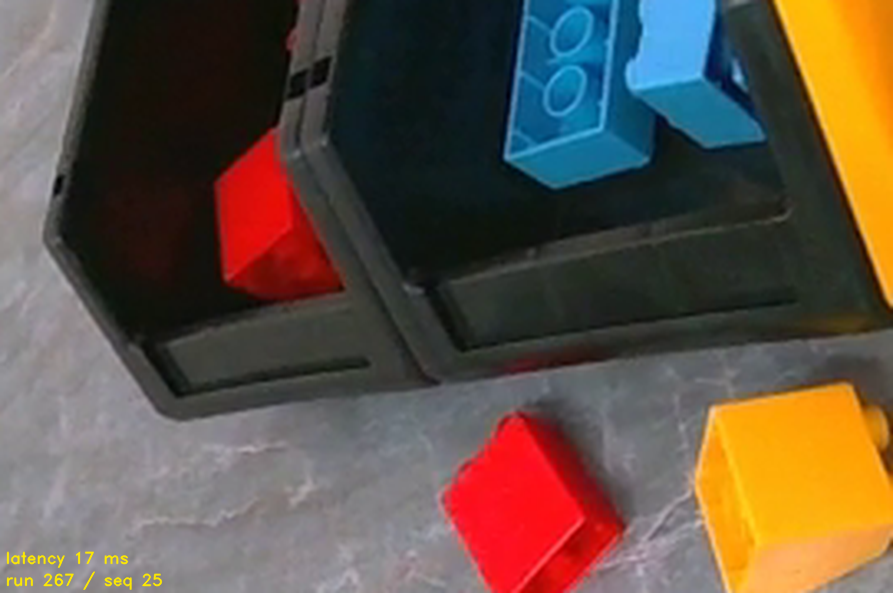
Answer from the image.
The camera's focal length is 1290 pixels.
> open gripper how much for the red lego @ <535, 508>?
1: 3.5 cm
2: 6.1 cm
1
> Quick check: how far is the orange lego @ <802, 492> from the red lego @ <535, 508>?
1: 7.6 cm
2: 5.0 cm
1
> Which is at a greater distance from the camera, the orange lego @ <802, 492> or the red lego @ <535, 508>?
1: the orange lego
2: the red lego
2
